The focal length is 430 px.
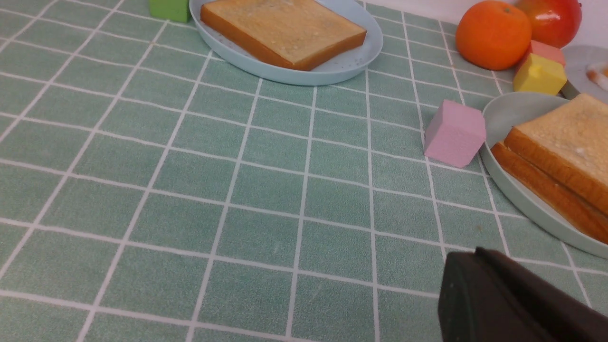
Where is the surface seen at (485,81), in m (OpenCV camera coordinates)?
(0.185, -0.099, 0.448)

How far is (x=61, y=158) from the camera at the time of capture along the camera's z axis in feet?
0.855

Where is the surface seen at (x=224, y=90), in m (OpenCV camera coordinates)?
(-0.066, -0.070, 0.346)

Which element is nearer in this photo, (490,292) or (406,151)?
(490,292)

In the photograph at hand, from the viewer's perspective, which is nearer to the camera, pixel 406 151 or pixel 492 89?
pixel 406 151

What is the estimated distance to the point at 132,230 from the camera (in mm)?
236

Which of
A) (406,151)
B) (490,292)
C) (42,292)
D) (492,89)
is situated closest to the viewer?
(490,292)

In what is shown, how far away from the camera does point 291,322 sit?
21.9 cm

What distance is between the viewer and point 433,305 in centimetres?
24.7

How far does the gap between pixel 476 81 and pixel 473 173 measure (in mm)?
147

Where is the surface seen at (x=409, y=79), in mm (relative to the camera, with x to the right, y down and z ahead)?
(101, -95, 419)

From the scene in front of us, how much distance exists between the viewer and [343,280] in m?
0.245

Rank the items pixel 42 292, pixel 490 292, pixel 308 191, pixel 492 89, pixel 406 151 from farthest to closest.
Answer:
pixel 492 89
pixel 406 151
pixel 308 191
pixel 42 292
pixel 490 292

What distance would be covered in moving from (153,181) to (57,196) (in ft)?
0.168

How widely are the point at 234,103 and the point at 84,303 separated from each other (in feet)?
0.604

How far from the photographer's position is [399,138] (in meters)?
0.351

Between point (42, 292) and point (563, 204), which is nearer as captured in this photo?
point (42, 292)

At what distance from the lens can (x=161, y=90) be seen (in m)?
0.328

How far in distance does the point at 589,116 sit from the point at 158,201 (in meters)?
0.346

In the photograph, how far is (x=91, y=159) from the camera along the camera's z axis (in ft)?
0.870

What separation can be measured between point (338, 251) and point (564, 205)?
0.186 meters

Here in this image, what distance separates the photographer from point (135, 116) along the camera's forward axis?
0.988 feet

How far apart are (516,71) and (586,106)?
11.2 cm
